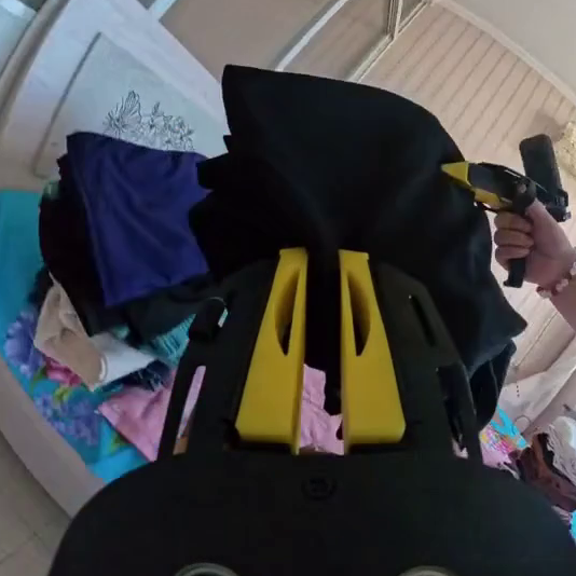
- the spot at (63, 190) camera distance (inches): 13.4
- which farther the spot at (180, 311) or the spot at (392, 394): spot at (180, 311)
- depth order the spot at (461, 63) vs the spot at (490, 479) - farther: spot at (461, 63)
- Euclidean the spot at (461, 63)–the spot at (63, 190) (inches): 121.8
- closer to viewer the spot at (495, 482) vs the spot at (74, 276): spot at (495, 482)
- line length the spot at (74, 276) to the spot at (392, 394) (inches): 15.3
